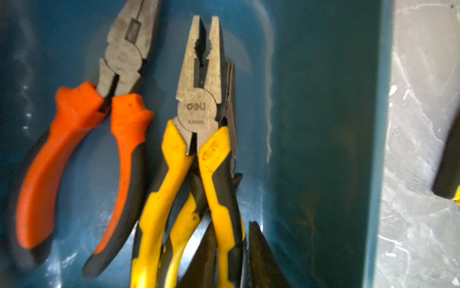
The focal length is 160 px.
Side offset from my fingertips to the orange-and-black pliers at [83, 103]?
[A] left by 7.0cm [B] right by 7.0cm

[A]

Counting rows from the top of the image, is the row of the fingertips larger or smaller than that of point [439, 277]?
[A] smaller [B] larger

[A]

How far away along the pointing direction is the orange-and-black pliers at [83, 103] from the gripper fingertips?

1.2cm

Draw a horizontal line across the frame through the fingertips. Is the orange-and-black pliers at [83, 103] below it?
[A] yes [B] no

[B]

